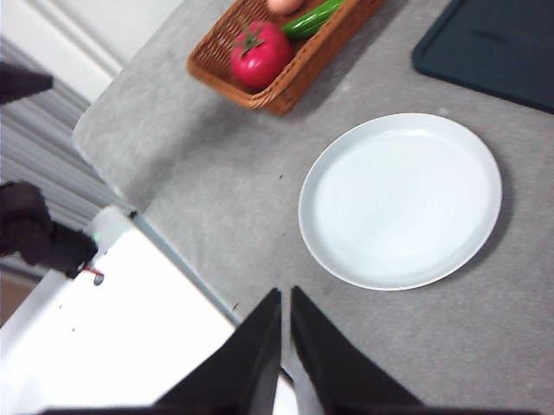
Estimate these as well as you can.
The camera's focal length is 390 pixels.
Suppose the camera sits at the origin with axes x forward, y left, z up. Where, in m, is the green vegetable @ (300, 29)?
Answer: (0.510, -0.022, 0.231)
